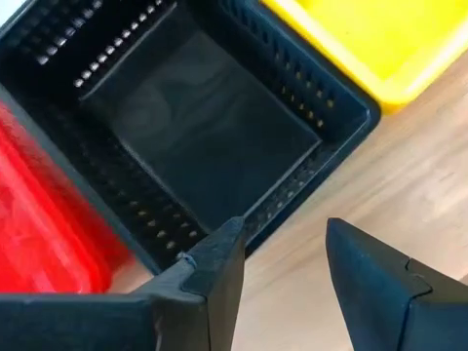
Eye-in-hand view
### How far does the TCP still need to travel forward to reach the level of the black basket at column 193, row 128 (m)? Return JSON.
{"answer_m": 0.134}

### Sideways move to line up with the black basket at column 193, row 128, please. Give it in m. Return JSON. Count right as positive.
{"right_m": -0.061}

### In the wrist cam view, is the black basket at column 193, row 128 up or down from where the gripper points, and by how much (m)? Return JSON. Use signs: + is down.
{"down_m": -0.011}

